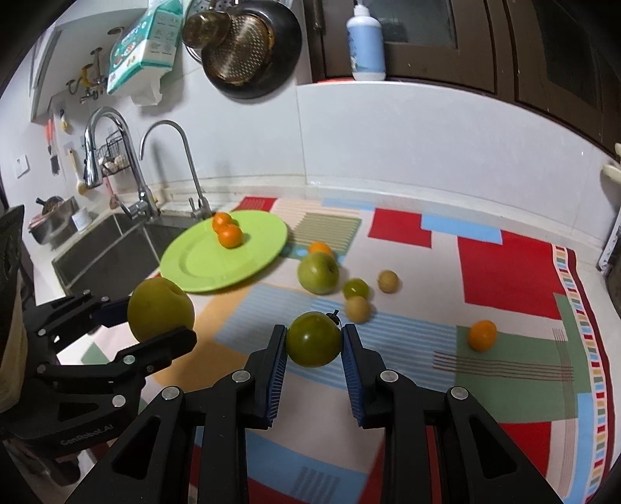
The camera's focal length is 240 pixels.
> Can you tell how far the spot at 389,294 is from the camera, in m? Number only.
0.277
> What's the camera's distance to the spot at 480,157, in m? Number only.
0.301
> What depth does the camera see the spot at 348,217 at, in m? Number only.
0.418
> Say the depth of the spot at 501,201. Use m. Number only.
0.326
